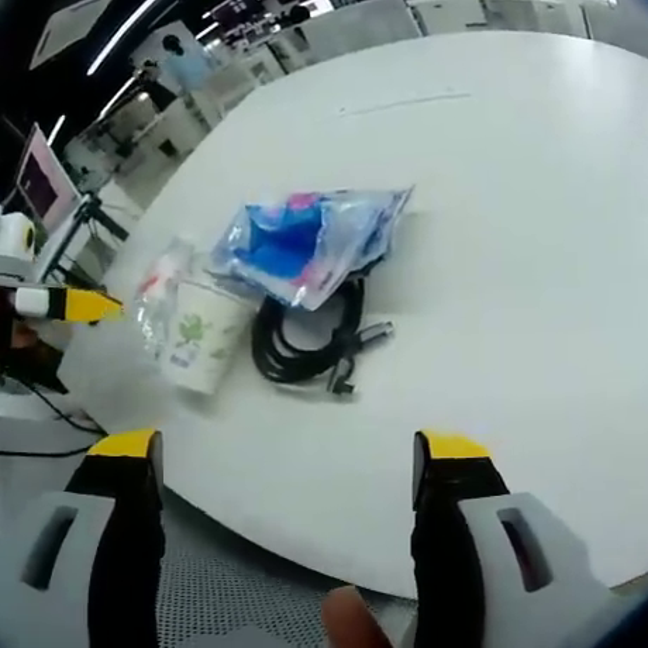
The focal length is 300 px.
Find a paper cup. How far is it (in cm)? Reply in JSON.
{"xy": [210, 320], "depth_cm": 22.6}
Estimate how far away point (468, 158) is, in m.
0.244
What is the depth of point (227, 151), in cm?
61.1
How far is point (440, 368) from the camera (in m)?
0.168
